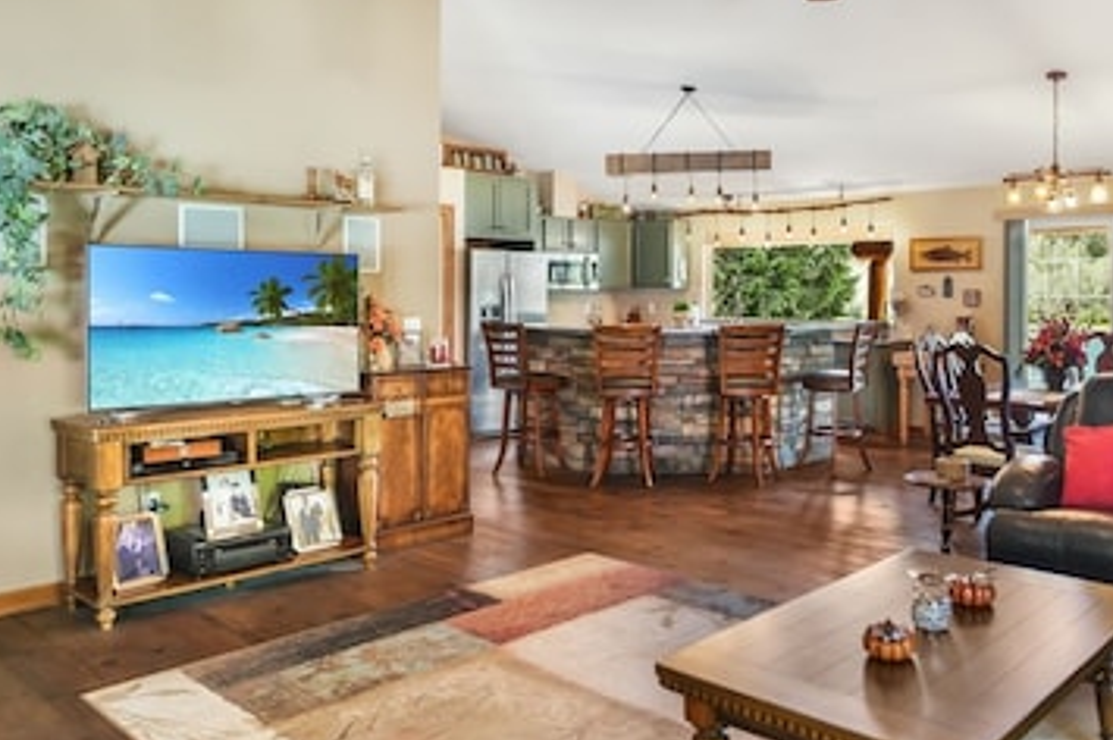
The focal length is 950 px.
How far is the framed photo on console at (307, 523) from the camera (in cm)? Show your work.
Edges: (304, 485), (316, 552)
Physical span ≈ 32.2 cm
Apparent span = sqrt((316 - 304)^2 + (552 - 485)^2) = 68 px
Depth = focal length * physical span / apparent span = 950 * 32.2 / 68 = 449.9 cm
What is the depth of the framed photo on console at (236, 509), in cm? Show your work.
Edges: (231, 469), (231, 539)
Physical span ≈ 31.1 cm
Apparent span = 539 - 469 = 70 px
Depth = focal length * physical span / apparent span = 950 * 31.1 / 70 = 422.1 cm
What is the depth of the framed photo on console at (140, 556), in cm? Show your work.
Edges: (140, 511), (140, 588)
Physical span ≈ 32.0 cm
Apparent span = 588 - 511 = 77 px
Depth = focal length * physical span / apparent span = 950 * 32.0 / 77 = 394.8 cm
